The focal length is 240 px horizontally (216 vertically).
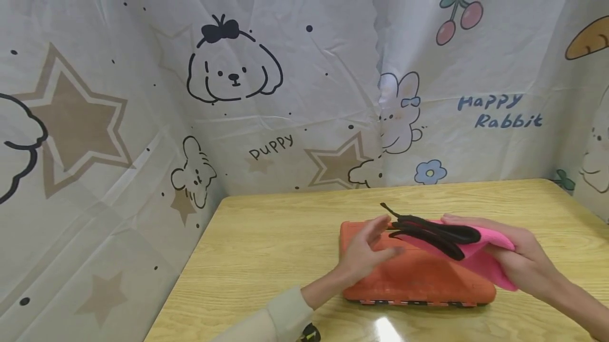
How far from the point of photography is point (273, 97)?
0.590 m

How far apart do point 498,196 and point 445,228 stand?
0.486 metres

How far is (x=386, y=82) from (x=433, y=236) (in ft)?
1.357

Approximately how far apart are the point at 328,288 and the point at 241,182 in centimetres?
50.5

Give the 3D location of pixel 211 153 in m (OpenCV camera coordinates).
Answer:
(-0.297, -0.061, 0.714)

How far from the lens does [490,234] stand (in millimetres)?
273

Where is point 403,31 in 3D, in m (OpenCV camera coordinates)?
(0.205, -0.343, 0.521)

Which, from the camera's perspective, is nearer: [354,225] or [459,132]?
[354,225]

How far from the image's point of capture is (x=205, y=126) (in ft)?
2.147

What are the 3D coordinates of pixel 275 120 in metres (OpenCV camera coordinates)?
(-0.092, -0.150, 0.626)

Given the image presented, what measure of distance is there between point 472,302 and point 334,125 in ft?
1.640

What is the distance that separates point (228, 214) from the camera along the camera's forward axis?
72.9 cm

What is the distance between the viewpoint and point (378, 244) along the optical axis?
50.6 cm

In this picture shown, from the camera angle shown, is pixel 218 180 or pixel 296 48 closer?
pixel 296 48

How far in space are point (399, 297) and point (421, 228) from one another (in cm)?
17.9

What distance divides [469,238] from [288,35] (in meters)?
0.533

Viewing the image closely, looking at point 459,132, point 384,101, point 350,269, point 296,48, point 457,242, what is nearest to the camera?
point 457,242

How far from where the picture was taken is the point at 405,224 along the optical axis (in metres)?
0.375

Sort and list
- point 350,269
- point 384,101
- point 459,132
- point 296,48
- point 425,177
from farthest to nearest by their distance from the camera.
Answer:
point 425,177
point 459,132
point 384,101
point 296,48
point 350,269

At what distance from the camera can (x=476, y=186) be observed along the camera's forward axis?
69.1cm

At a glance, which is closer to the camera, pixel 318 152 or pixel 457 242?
pixel 457 242

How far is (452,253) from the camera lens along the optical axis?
0.975 feet

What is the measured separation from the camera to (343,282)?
1.235 feet
